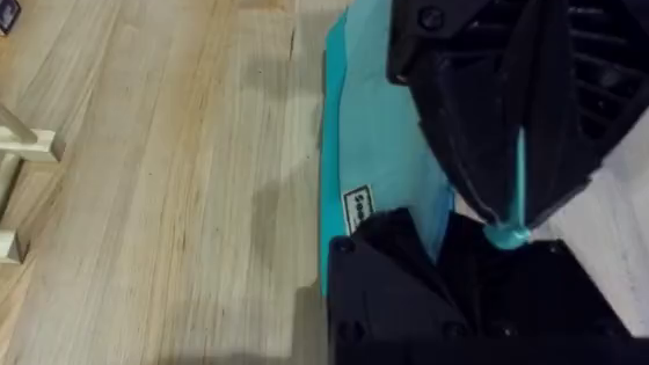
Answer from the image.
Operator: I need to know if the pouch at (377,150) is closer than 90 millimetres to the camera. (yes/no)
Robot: No
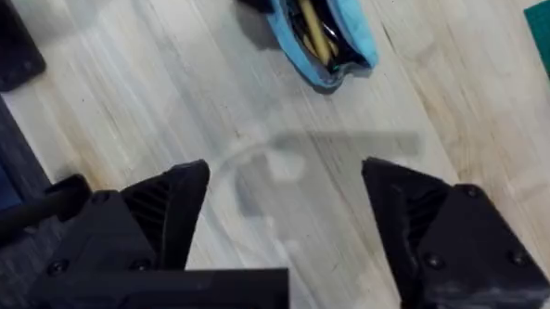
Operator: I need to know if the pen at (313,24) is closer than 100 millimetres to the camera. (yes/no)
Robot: No
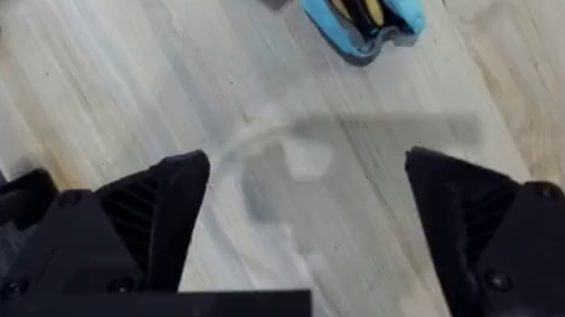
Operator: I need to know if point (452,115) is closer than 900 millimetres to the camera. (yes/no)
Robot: Yes
